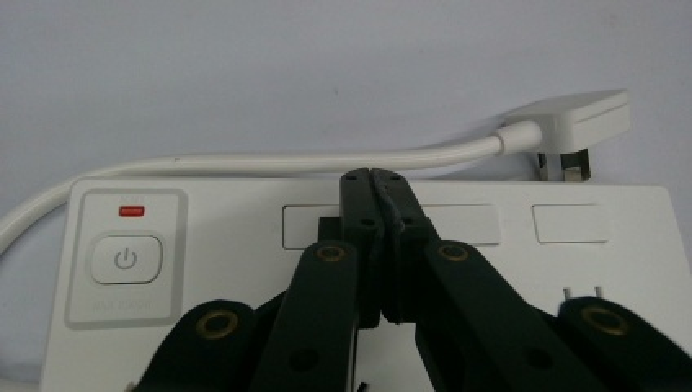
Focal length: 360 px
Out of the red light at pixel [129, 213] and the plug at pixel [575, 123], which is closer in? The red light
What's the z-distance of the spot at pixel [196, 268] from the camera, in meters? 0.104 m
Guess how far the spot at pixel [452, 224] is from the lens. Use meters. 0.121 m
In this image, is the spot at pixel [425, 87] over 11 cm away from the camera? Yes
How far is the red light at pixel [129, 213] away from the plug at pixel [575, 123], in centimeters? 15.3 cm
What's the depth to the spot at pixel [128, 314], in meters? 0.097 m
